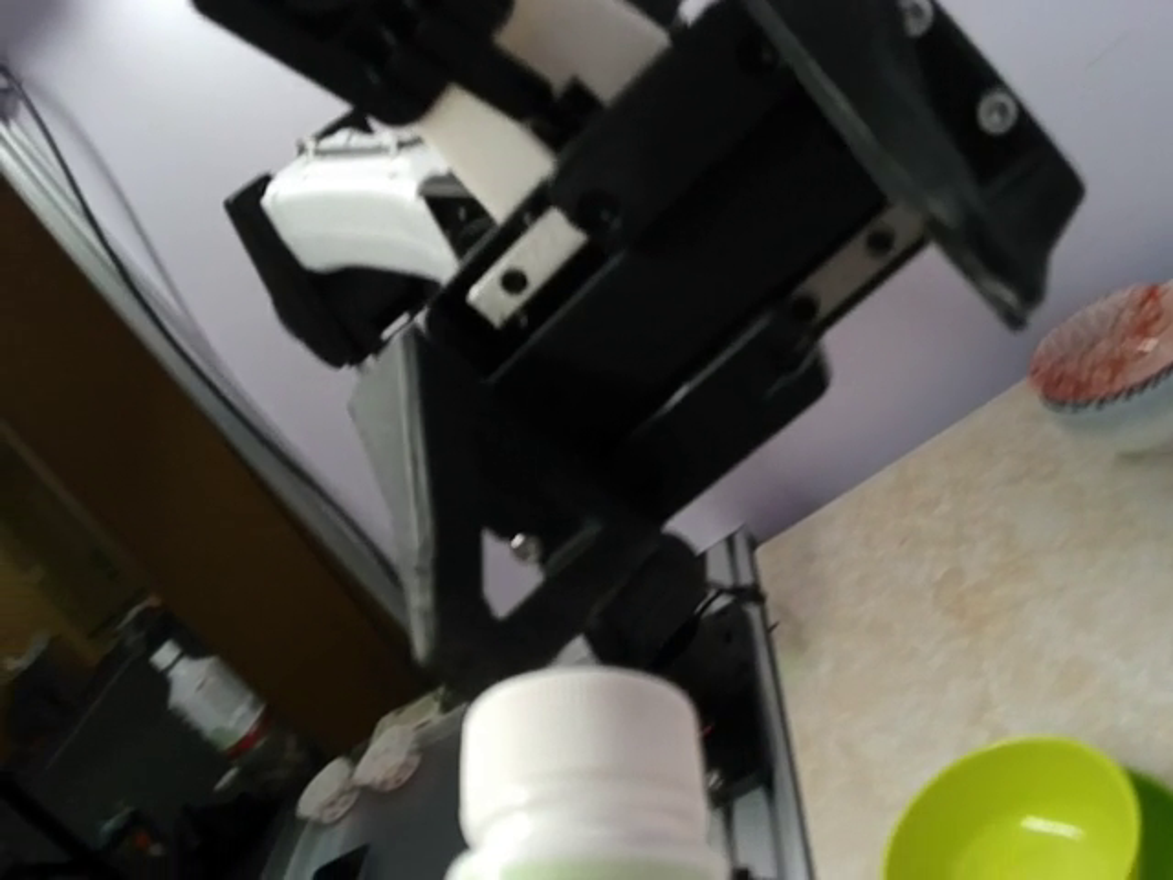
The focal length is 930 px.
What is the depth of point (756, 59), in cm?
14.5
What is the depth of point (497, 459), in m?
0.168
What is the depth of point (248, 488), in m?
0.873
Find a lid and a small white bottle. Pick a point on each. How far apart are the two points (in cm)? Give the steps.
Lid: at (580, 725), depth ≈ 8.9 cm
Small white bottle: at (209, 697), depth ≈ 91.0 cm
Offset in the image plane ≈ 44.7 cm
Depth offset = 91.0 - 8.9 = 82.1 cm
Total distance = √(offset in the image plane² + depth offset²) = √(44.7² + 82.1²) = 93.5 cm
